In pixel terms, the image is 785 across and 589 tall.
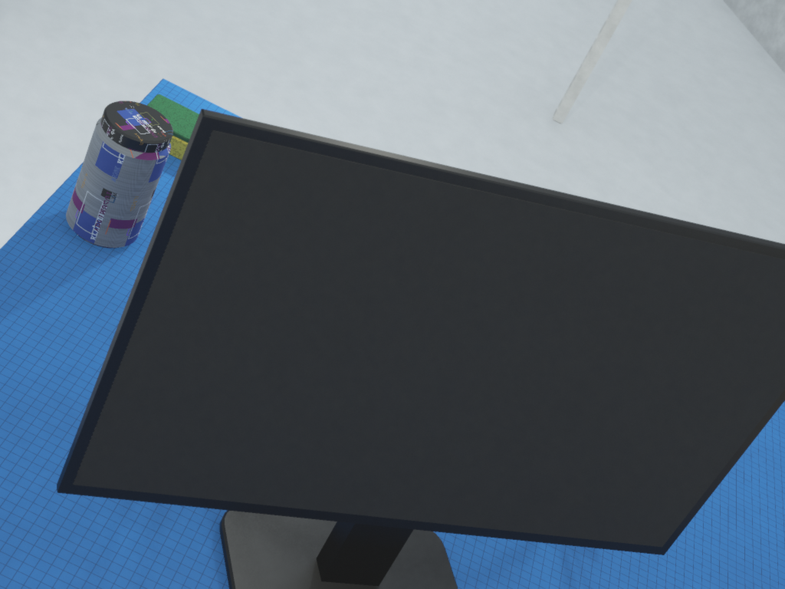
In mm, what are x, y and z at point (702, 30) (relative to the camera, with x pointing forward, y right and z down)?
(5258, 1199, -1021)

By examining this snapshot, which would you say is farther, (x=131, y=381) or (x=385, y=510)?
(x=385, y=510)

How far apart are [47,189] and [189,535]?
5.771 feet

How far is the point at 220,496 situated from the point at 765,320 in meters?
0.45

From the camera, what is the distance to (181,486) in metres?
1.03

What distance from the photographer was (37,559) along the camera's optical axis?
1.08 meters

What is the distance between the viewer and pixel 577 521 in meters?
1.18

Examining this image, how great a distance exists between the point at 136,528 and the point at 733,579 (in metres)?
0.64

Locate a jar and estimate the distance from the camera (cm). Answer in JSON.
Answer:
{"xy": [119, 174], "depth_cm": 135.8}

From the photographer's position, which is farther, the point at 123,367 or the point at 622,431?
the point at 622,431

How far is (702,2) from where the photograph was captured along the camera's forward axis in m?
5.53

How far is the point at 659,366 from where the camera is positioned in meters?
1.07

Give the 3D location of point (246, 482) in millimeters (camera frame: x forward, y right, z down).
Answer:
(1048, -113, 144)

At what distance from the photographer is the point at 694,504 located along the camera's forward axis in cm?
120.0

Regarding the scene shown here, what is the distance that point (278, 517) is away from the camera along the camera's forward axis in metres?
1.21

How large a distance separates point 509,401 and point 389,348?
123 mm

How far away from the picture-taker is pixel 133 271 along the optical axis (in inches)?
55.46

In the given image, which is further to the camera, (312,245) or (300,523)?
(300,523)
